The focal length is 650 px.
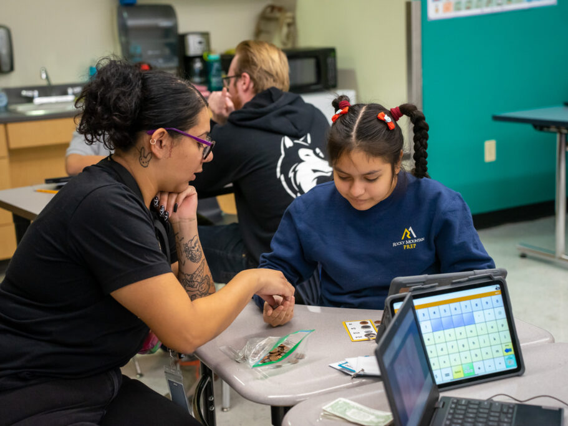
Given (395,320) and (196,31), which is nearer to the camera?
(395,320)

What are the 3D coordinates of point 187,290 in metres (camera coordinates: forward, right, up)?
(1.56, -0.23, -0.19)

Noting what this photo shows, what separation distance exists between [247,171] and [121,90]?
0.94 meters

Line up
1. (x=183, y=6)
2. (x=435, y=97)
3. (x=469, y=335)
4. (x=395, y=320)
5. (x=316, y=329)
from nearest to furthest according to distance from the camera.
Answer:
(x=395, y=320) < (x=469, y=335) < (x=316, y=329) < (x=435, y=97) < (x=183, y=6)

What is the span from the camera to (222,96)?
8.23 feet

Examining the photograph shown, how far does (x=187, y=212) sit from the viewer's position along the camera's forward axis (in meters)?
1.53

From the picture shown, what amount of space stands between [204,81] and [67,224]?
3.40 meters

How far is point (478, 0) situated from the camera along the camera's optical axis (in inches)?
153

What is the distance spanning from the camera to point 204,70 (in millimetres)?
4465

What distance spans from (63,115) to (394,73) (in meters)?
1.96

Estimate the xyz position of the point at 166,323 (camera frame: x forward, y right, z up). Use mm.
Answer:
(1176, -213, -199)

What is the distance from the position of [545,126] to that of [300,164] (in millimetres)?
1790

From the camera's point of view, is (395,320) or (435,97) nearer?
(395,320)

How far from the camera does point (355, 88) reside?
14.2ft

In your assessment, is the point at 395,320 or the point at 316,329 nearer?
the point at 395,320

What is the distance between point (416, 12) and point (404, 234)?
2.54 meters

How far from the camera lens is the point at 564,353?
1219mm

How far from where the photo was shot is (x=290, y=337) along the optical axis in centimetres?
131

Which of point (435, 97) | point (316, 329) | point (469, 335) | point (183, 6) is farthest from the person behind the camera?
point (183, 6)

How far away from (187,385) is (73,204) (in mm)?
1404

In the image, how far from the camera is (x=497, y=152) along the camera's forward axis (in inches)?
163

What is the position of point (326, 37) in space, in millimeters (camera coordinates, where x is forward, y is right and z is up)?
(4485, 291, 1206)

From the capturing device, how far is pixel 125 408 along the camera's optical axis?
4.36ft
